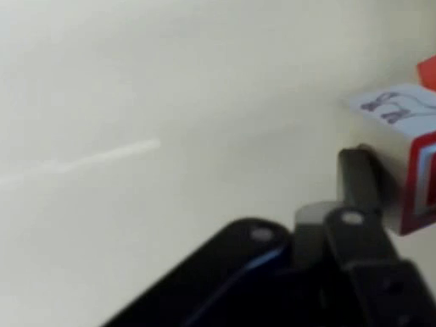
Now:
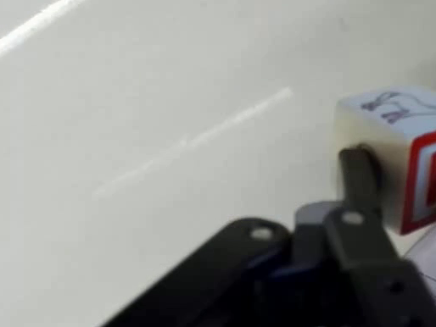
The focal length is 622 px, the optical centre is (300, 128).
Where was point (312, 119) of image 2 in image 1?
[80, 202]
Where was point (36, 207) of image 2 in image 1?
out of view
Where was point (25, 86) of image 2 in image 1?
out of view
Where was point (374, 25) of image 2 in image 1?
[143, 137]
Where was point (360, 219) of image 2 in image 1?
on the gripper
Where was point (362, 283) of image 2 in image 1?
on the gripper
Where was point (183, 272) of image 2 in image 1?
on the gripper
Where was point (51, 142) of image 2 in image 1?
out of view
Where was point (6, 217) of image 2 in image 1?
out of view
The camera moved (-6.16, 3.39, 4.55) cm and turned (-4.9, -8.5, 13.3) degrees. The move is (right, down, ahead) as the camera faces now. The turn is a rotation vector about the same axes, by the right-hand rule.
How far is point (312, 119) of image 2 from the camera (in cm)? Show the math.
Match in image 1: (80, 202)
Lens distortion: small
Corrected for the turn = (80, 202) rotated by (4.9, 8.5, -13.3) degrees = (196, 183)
Shift in x = 196 - 312 = -116 px
Pixels from centre = 196 - 300 = -104 px
Depth = (focal length * move right - pixels from centre * move ahead) / shift = (622 * (-6.16) - (-104) * 4.55) / (-116) = (-3831.52 - (-473.2)) / (-116) = -3358.32 / (-116) = 29.0 cm
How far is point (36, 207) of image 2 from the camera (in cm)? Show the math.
Match in image 1: out of view, so can't triangulate
Estimated depth: about 31.6 cm
